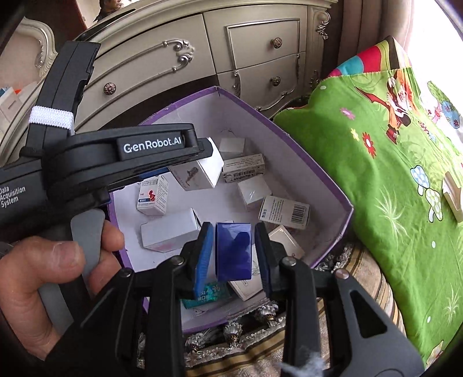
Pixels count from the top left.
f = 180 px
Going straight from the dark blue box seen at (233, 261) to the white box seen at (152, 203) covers 0.220 metres.
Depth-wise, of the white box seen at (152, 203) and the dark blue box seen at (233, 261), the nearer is the dark blue box.
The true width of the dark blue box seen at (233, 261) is 0.022 metres.
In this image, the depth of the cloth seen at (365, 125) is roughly 0.188 metres.
